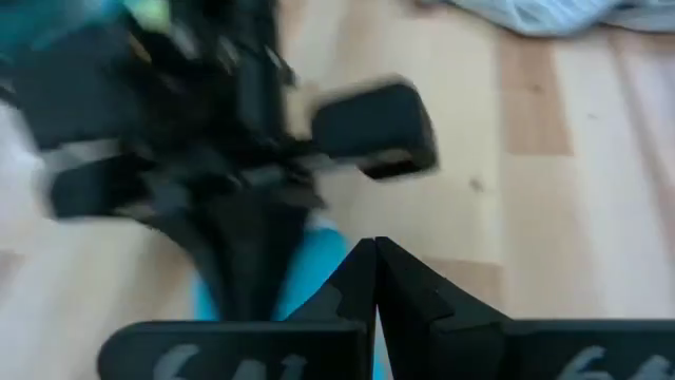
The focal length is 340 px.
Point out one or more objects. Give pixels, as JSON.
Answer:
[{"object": "blue cloth", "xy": [315, 268]}]

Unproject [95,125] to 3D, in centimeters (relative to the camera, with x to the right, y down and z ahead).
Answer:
(-7.1, -2.0, 9.7)

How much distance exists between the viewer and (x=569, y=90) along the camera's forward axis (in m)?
0.232

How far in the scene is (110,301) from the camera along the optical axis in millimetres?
204

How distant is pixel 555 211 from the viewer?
0.186m

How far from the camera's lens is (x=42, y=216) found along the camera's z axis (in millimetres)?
252

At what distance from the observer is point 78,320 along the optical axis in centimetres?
20.0

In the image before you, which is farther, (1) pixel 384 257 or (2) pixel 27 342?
(2) pixel 27 342

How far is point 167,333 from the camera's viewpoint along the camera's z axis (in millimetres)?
35

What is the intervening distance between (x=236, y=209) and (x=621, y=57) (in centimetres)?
28.1

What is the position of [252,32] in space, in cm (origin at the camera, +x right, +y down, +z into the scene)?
(-3.8, -7.0, 14.7)

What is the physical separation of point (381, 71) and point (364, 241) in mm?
208

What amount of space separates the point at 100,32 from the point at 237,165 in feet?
0.206

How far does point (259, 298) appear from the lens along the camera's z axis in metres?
0.144

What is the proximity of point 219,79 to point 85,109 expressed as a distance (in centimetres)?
4.3

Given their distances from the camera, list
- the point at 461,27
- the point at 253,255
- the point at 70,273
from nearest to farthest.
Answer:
1. the point at 253,255
2. the point at 70,273
3. the point at 461,27

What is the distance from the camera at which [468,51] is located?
0.889 ft

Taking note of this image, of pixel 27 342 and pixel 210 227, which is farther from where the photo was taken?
pixel 27 342
